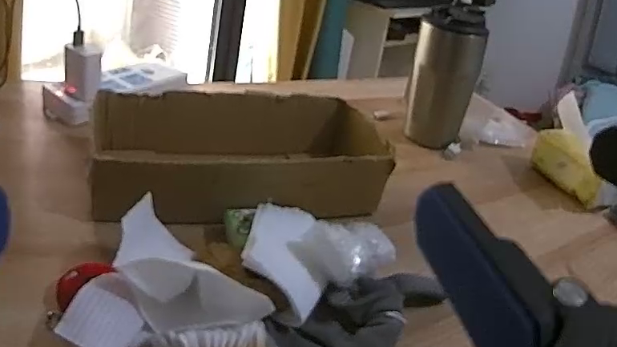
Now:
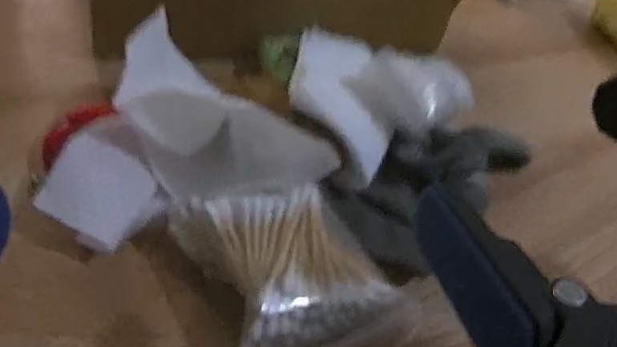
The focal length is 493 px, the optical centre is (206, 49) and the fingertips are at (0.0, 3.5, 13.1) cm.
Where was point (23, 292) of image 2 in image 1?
out of view
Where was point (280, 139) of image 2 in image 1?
[234, 292]
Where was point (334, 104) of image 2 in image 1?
[278, 265]
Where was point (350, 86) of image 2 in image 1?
[293, 249]
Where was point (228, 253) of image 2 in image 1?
out of view
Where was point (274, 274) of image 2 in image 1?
out of view
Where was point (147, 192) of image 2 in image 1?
[137, 327]
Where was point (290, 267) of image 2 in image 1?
out of view
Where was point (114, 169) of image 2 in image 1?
[112, 309]
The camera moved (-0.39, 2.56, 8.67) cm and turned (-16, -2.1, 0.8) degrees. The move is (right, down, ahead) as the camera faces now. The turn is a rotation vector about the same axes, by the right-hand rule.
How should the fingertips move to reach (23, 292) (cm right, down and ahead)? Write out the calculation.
In image 1: out of view, so can't triangulate
Depth by eye ≈ 17.7 cm
Right of the camera ≈ -7.6 cm
Down from the camera ≈ 10.2 cm
Offset = (right, down, depth) - fingertips = (-7.6, 10.2, 17.7) - (0.0, 3.5, 13.1) = (-7.6, 6.7, 4.6) cm
Between the fingers? no
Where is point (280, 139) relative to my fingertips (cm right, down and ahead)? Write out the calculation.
In image 1: (234, 292)
Lens distortion: large, but it has little effect on this depth
Without the rotation = (234, 292) rotated by (16, 2.1, -0.8) degrees = (251, 138)
Parallax in x = 251 - 280 = -29 px
Pixels from centre = 251 - 206 = 45 px
Depth = (focal length * move right - pixels from centre * move ahead) / parallax = (493 * (-0.39) - 45 * 8.67) / (-29) = (-192.27 - 390.15) / (-29) = -582.42 / (-29) = 20.1 cm
Right of the camera = (x - centre x) * depth / focal length = (280 - 206) * 20.1 / 493 = 3.0 cm
Down from the camera = (y - centre y) * depth / focal length = (139 - 49) * 20.1 / 493 = 3.7 cm
Offset = (right, down, depth) - fingertips = (3.0, 3.7, 20.1) - (0.0, 3.5, 13.1) = (3.0, 0.2, 7.0) cm
Between the fingers? no
